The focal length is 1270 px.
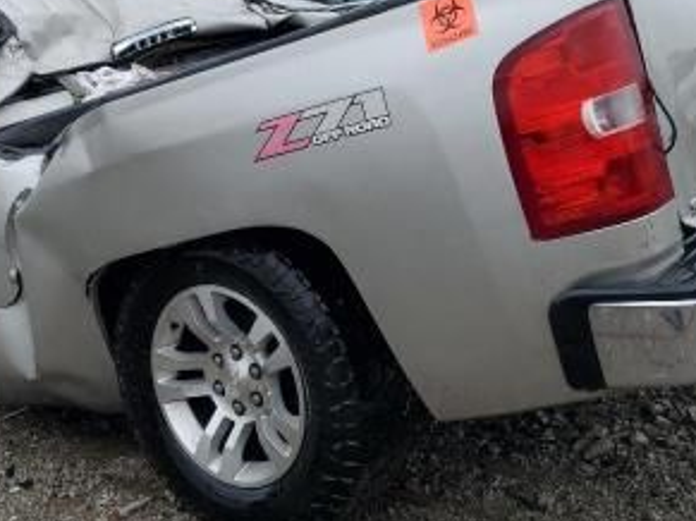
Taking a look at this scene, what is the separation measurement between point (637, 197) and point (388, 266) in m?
0.51

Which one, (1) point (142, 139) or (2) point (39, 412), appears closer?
(1) point (142, 139)

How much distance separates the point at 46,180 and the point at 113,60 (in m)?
0.73

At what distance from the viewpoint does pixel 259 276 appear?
283cm

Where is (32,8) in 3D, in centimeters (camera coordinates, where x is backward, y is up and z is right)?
(-362, 74, -92)

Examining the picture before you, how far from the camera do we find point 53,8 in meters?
3.67

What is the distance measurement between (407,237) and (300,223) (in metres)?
0.25

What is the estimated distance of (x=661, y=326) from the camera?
2.48 metres

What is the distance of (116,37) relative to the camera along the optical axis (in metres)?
3.76

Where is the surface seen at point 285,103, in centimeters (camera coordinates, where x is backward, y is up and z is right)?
(-269, 33, -13)

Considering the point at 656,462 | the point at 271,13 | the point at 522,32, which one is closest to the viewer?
the point at 522,32

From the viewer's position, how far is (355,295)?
2873mm

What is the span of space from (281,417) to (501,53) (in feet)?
3.43

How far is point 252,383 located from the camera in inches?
119

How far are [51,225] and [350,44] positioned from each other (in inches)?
37.9

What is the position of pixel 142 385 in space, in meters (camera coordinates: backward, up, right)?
(-3.21, -0.32, -0.52)

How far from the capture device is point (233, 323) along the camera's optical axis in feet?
9.92

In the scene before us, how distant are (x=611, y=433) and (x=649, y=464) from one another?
18 cm

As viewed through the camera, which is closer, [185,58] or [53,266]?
[53,266]

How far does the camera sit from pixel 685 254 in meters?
2.64

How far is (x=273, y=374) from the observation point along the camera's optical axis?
9.81ft

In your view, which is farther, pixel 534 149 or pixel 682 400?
pixel 682 400

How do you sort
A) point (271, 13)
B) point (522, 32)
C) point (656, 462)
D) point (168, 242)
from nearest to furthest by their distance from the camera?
point (522, 32) → point (168, 242) → point (656, 462) → point (271, 13)
